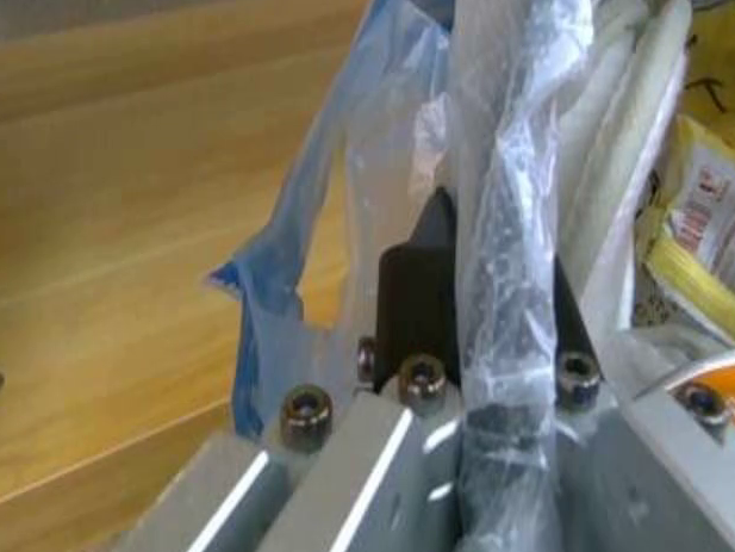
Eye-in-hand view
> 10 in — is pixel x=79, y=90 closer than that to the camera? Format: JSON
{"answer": false}
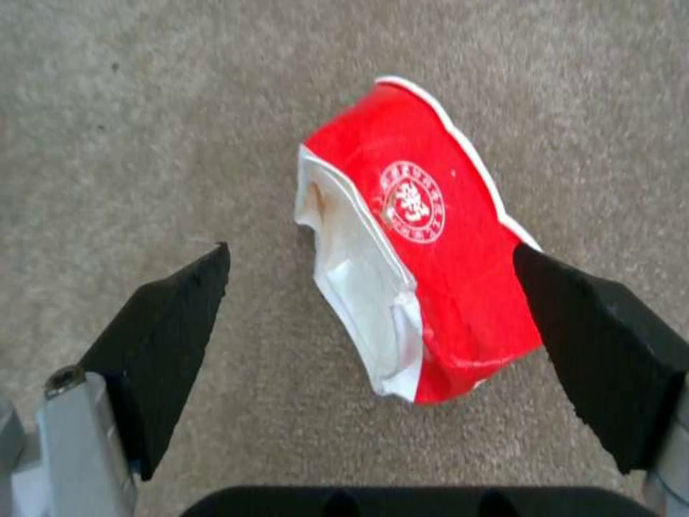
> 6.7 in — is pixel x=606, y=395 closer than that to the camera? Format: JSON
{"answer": true}
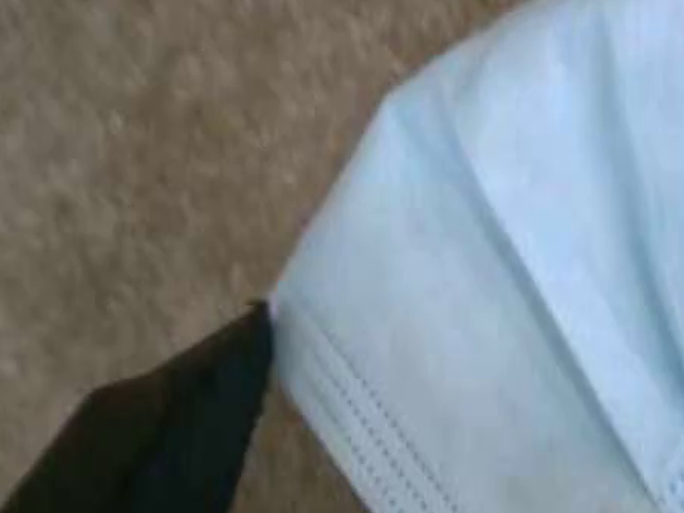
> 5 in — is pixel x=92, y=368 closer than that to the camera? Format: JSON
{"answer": false}
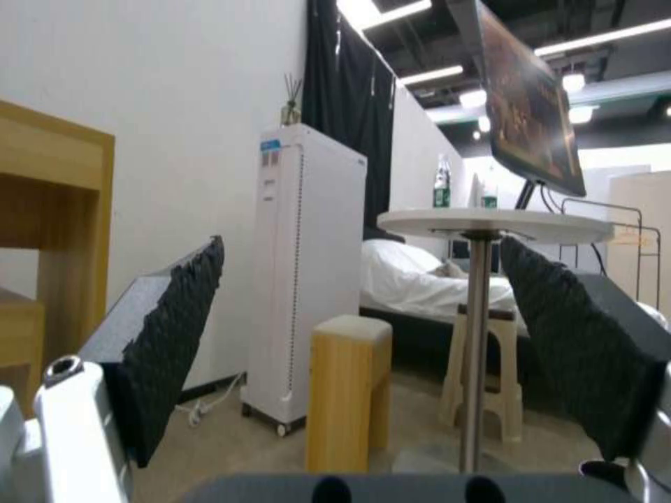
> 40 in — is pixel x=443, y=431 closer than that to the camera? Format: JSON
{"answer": false}
